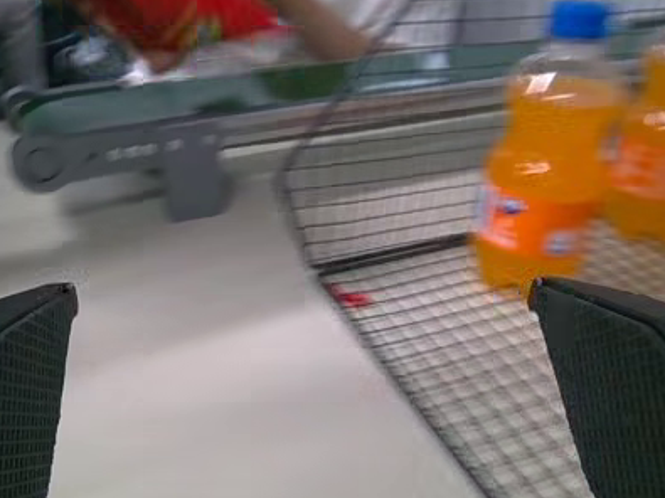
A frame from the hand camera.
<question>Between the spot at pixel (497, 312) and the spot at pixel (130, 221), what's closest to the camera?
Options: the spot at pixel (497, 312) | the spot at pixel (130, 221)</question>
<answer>the spot at pixel (497, 312)</answer>
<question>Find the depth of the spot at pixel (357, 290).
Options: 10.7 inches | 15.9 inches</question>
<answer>15.9 inches</answer>
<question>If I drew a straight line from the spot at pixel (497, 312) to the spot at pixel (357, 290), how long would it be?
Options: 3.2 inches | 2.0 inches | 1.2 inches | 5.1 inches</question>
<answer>3.2 inches</answer>
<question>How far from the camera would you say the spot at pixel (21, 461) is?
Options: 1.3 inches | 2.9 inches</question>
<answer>2.9 inches</answer>
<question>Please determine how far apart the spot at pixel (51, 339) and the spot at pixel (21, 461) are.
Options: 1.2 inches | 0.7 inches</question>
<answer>0.7 inches</answer>
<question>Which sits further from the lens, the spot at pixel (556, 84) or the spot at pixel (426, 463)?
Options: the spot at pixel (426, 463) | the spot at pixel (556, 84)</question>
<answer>the spot at pixel (556, 84)</answer>
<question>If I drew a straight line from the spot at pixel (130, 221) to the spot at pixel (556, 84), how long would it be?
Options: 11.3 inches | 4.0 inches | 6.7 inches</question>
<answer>11.3 inches</answer>
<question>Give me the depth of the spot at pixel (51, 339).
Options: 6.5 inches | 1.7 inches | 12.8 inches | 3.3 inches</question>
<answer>3.3 inches</answer>
